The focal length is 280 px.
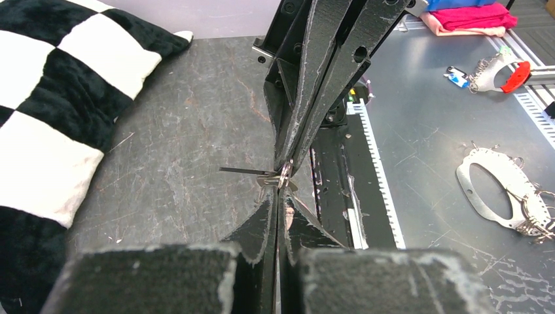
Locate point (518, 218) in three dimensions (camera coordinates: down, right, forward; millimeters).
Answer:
(98, 386, 458)

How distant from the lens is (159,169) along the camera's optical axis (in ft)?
1.777

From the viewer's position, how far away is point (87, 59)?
0.523 meters

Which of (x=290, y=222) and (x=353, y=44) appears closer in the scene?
(x=290, y=222)

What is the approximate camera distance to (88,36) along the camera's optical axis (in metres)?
0.540

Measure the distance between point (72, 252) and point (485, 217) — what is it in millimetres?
674

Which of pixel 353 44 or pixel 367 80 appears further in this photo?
pixel 367 80

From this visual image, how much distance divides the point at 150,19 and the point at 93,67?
1.110ft

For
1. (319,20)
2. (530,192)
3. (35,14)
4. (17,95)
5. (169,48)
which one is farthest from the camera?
(169,48)

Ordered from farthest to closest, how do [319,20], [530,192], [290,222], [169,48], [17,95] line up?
[169,48], [530,192], [17,95], [319,20], [290,222]

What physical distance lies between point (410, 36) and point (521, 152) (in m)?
0.412

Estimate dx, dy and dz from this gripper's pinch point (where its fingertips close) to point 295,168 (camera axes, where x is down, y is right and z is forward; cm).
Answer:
(-1.3, 1.0, 1.4)

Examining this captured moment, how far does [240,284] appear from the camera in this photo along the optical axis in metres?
0.043

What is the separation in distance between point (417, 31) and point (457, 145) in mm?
408

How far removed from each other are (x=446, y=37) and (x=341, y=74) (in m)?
0.783

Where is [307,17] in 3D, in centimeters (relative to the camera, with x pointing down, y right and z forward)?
(-8.6, 1.6, 17.2)

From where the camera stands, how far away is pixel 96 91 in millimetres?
524

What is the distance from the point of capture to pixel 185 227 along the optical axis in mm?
472

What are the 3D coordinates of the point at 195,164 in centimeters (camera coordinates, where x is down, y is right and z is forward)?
(1.3, -16.7, 54.6)

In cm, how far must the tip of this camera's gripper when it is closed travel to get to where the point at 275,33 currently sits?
12.0

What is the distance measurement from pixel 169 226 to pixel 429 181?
461mm

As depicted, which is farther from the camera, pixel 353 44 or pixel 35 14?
pixel 35 14

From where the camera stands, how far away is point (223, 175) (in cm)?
52.9

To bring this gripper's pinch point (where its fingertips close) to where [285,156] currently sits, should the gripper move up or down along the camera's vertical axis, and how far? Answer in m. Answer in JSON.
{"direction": "up", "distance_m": 0.020}

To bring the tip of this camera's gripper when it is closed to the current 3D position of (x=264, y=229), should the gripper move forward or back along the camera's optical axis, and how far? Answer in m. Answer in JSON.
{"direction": "back", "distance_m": 0.057}

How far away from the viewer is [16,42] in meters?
0.473

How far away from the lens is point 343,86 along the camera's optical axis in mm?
162
